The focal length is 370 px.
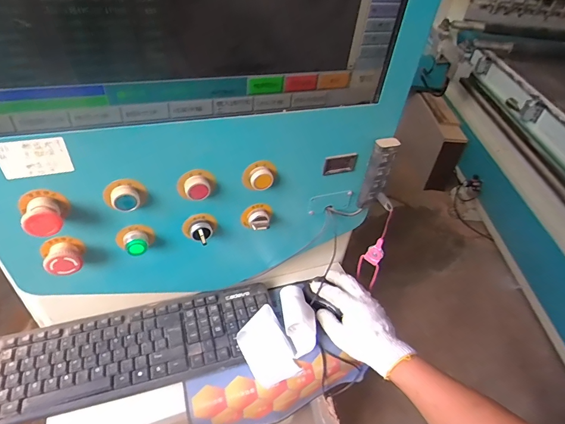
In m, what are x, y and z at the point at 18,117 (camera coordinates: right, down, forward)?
(-0.238, -0.085, 0.332)

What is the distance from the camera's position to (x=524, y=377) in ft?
5.66

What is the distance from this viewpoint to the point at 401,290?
2.06 metres

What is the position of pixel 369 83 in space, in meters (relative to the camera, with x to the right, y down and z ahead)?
(0.105, -0.156, 0.447)

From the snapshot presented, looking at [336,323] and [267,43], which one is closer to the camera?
[267,43]

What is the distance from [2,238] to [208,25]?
31.6 centimetres

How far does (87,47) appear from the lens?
0.31m

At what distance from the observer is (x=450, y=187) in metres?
2.50

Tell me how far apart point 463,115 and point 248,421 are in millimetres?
2426

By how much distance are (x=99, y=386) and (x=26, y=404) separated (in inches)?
3.39

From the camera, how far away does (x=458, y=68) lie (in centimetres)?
209.8

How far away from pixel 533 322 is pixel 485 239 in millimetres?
509

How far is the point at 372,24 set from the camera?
1.293 ft

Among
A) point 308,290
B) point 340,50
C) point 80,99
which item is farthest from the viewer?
point 308,290

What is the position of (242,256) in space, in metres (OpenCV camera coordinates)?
(-0.068, 0.077, 0.632)

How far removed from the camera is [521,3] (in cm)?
194.5

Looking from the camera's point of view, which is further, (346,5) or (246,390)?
(246,390)

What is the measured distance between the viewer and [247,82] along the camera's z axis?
38.9cm

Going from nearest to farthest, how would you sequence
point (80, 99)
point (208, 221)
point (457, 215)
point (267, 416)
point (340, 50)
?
point (80, 99) → point (340, 50) → point (208, 221) → point (267, 416) → point (457, 215)

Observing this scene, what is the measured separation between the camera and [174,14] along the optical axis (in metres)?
0.32

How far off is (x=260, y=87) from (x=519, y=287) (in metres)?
2.04

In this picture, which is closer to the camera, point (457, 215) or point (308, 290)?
point (308, 290)

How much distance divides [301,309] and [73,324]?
34.9 centimetres
